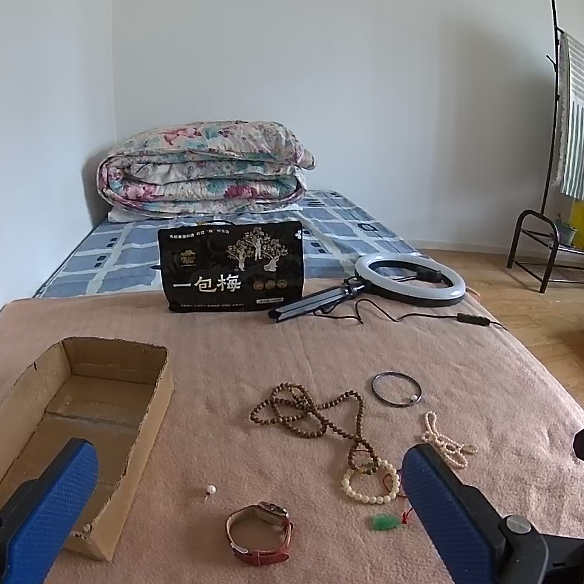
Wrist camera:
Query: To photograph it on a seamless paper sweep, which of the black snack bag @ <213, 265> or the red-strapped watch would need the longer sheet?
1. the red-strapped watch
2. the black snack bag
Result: 2. the black snack bag
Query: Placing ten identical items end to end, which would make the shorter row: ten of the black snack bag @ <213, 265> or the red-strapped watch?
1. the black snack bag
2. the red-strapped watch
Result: 2. the red-strapped watch
